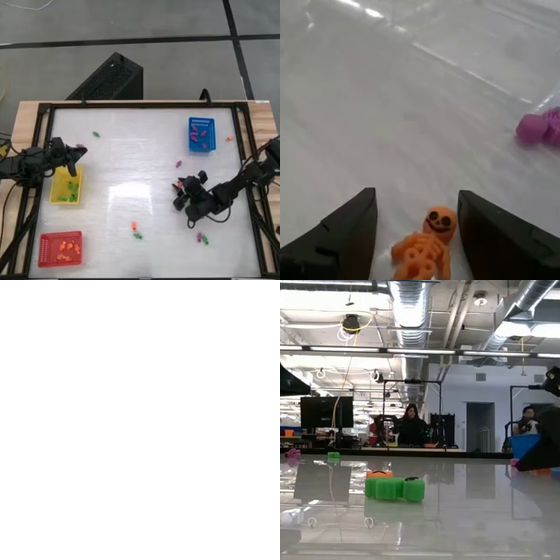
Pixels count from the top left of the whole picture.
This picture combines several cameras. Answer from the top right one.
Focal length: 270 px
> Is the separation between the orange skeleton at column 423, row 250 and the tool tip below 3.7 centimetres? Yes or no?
yes
